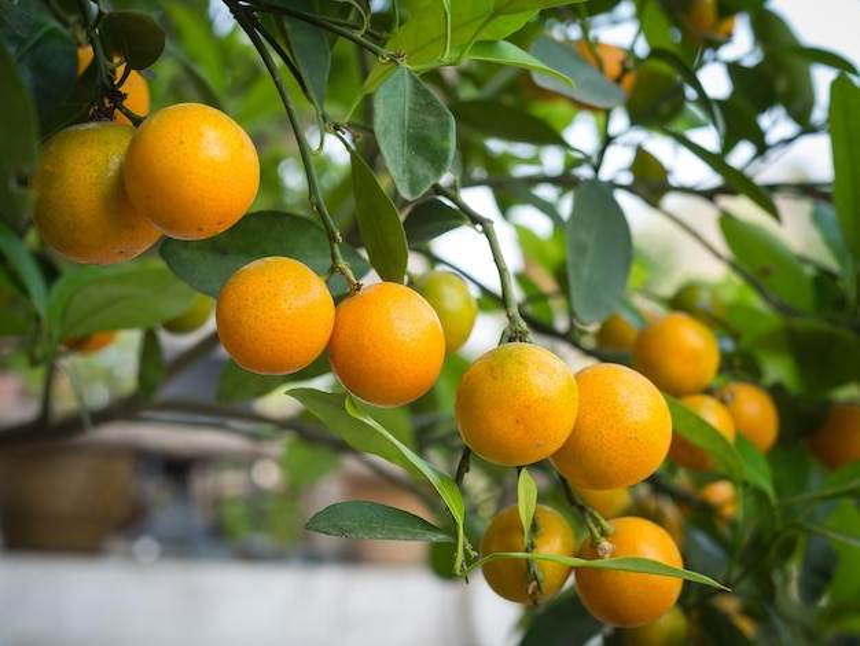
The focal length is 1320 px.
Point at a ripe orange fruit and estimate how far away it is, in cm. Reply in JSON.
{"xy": [88, 195], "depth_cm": 37.6}
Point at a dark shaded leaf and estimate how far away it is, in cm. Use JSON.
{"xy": [374, 522], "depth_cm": 39.6}
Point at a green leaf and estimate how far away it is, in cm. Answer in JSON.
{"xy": [256, 246], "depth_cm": 43.8}
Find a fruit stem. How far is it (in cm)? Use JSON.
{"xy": [502, 267], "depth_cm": 40.1}
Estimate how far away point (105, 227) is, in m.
0.382
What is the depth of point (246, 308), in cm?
37.9
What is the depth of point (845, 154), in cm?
58.4
